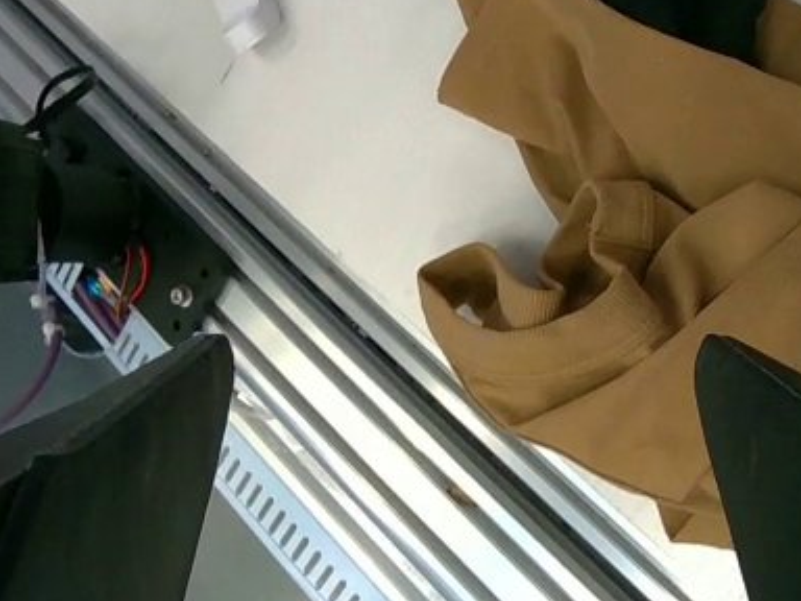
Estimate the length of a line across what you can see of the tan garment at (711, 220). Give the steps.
Real size ≈ 21.6 cm
Edges: (618, 483), (789, 1)
Size in pixels = √((789 − 618)² + (483 − 1)²) = 511 px
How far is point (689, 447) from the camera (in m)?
0.31
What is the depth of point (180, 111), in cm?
52.5
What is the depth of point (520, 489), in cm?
42.0
